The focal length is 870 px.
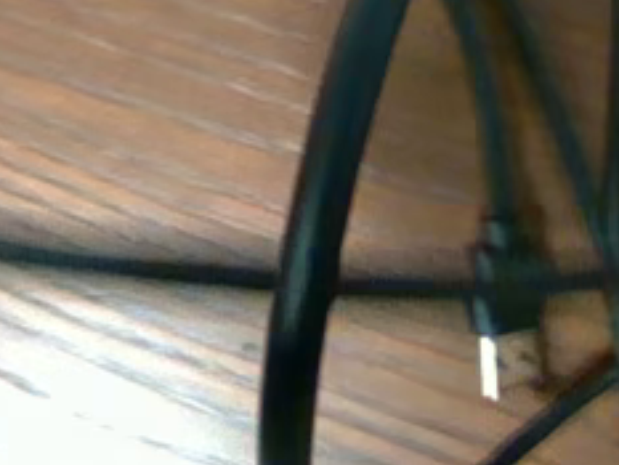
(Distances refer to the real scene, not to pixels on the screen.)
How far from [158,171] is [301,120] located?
32 mm

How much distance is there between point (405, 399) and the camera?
180 mm

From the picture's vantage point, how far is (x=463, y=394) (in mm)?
179

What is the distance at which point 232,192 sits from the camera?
18.0 centimetres

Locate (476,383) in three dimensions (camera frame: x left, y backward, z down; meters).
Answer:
(-0.034, -0.178, 0.030)

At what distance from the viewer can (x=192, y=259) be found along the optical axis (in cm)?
18.2

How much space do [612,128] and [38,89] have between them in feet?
0.390

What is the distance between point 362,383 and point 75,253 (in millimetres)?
67

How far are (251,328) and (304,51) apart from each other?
58 mm

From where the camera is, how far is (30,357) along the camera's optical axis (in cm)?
18.8

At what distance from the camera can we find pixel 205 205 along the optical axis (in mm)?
181

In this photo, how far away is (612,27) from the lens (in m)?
0.168

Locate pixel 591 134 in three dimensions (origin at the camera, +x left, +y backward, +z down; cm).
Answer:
(-5.6, -17.0, -2.0)

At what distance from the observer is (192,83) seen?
178 millimetres

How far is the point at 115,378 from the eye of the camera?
186 millimetres

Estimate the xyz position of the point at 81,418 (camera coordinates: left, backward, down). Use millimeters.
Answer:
(49, -188, 40)

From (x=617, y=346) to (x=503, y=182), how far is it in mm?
40

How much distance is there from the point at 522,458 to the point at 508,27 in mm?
87
